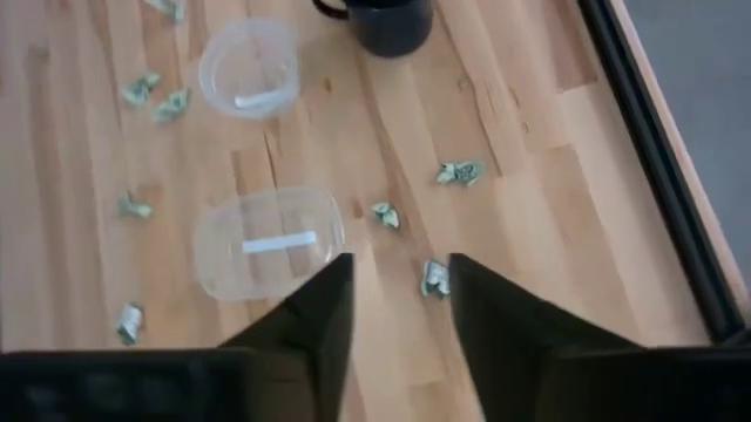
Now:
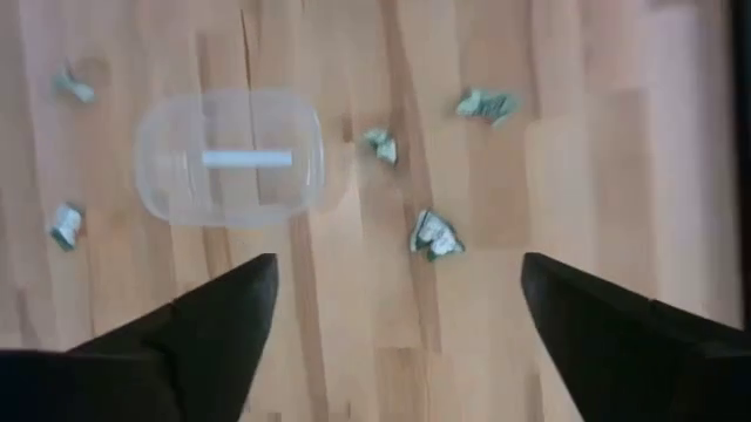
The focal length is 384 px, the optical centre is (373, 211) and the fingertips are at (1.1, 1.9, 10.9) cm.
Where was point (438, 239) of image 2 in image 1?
[443, 281]
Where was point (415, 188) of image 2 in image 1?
[418, 244]
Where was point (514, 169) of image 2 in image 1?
[491, 216]
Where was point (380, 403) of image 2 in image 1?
out of view
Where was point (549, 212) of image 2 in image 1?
[526, 247]
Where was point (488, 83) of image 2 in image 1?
[457, 157]
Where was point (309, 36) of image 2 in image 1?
[318, 143]
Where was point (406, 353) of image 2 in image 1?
[433, 387]
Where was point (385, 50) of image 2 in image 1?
[377, 145]
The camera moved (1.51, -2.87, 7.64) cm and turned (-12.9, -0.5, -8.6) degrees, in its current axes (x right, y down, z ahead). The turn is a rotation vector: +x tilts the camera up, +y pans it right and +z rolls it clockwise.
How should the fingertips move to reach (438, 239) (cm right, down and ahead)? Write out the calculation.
Same point in image 1: (443, 281)
Lens distortion: small
With the camera's turn undone = (443, 281) rotated by (12.9, 0.5, 8.6) degrees = (441, 204)
Disparity in y = 204 - 239 = -35 px
Pixels from centre = 204 - 211 = -7 px
Depth = (focal length * move down - pixels from centre * move ahead) / disparity = (384 * (-2.87) - (-7) * 7.64) / (-35) = (-1102.08 - (-53.48)) / (-35) = -1048.6 / (-35) = 30.0 cm
Right of the camera = (x - centre x) * depth / focal length = (438 - 373) * 30.0 / 384 = 5.1 cm
Down from the camera = (y - centre y) * depth / focal length = (239 - 211) * 30.0 / 384 = 2.2 cm
From the fingertips = (right, down, depth) - fingertips = (5.1, 2.2, 30.0) - (1.1, 1.9, 10.9) = (4.0, 0.3, 19.1) cm
Is that point where the fingertips would close? no
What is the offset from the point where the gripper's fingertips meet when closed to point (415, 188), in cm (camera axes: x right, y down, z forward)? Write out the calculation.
Same point in image 1: (418, 244)
Lens distortion: small
With the camera's turn undone = (418, 244) rotated by (12.9, 0.5, 8.6) degrees = (423, 164)
Disparity in y = 164 - 188 = -24 px
Pixels from centre = 164 - 211 = -47 px
Depth = (focal length * move down - pixels from centre * move ahead) / disparity = (384 * (-2.87) - (-47) * 7.64) / (-24) = (-1102.08 - (-359.08)) / (-24) = -743 / (-24) = 31.0 cm
Right of the camera = (x - centre x) * depth / focal length = (415 - 373) * 31.0 / 384 = 3.4 cm
Down from the camera = (y - centre y) * depth / focal length = (188 - 211) * 31.0 / 384 = -1.9 cm
From the fingertips = (right, down, depth) - fingertips = (3.4, -1.9, 31.0) - (1.1, 1.9, 10.9) = (2.3, -3.8, 20.1) cm
Is that point where the fingertips would close? no
